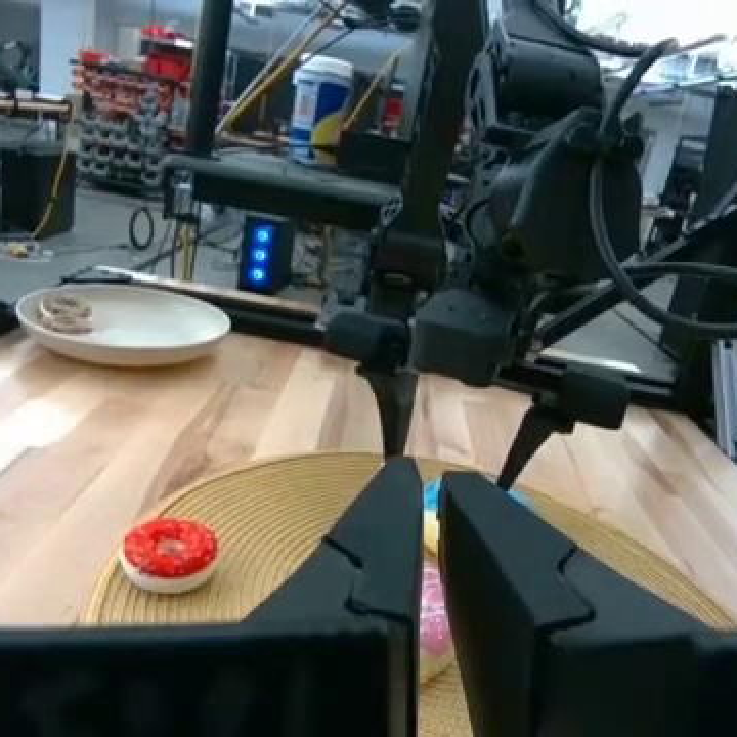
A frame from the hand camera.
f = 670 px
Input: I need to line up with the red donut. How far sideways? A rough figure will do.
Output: left: 11 cm
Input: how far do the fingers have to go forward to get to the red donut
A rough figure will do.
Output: about 18 cm
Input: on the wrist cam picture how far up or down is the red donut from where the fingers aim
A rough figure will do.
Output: down: 14 cm
